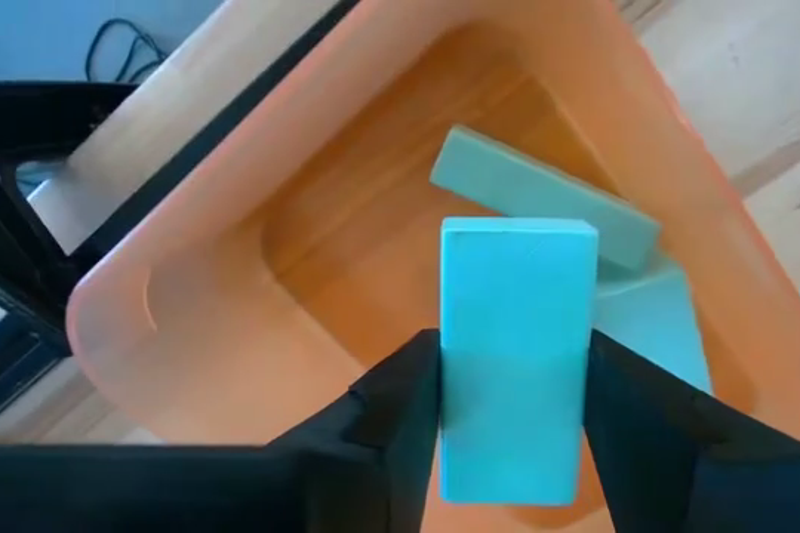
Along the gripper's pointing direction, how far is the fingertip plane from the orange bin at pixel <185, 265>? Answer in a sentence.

To be level with the orange bin at pixel <185, 265>, the gripper must still advance 1.0 inches.

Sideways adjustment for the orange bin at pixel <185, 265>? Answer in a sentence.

With respect to the gripper tips, the lateral displacement of the orange bin at pixel <185, 265> is 3.5 inches to the left.

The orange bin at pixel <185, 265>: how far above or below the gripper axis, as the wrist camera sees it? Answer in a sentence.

The vertical component of the orange bin at pixel <185, 265>'s offset from the gripper axis, in the wrist image, is 0.5 inches up.

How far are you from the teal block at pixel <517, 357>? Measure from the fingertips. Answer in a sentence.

Measured from the fingertips, the teal block at pixel <517, 357> is 0.6 inches away.

